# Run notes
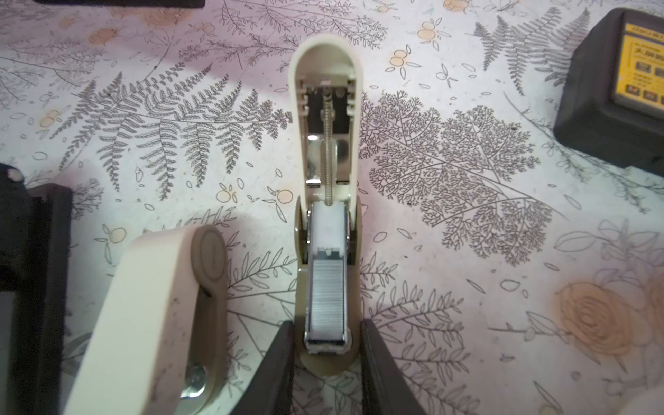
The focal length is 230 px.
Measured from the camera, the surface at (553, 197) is 0.120 metres away.
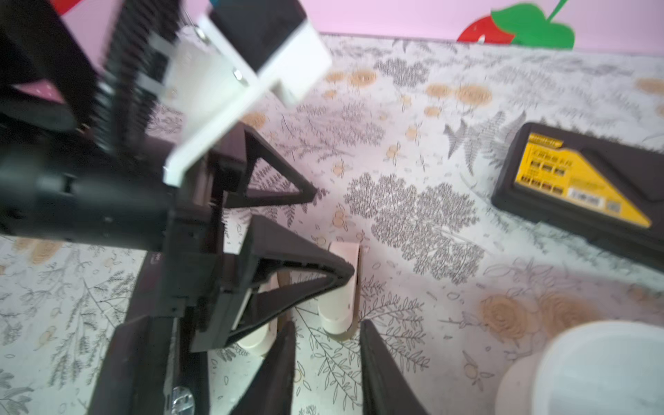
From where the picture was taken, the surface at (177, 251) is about 0.093 metres away.
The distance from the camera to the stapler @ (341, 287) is 0.154 metres.
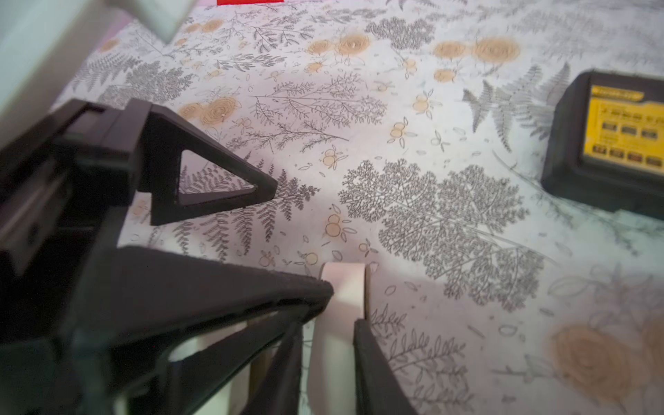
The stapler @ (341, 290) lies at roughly 0.112 metres from the camera.
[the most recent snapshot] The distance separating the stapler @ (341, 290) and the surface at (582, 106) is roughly 0.185 metres.
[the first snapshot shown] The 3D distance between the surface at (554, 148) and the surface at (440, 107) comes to 0.065 metres.
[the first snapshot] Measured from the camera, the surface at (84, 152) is 0.142 metres away.
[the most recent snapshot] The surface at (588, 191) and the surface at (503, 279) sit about 0.068 metres from each other.
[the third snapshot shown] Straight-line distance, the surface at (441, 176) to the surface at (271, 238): 0.131 metres.
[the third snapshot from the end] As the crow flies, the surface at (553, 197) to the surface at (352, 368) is 0.127 metres.
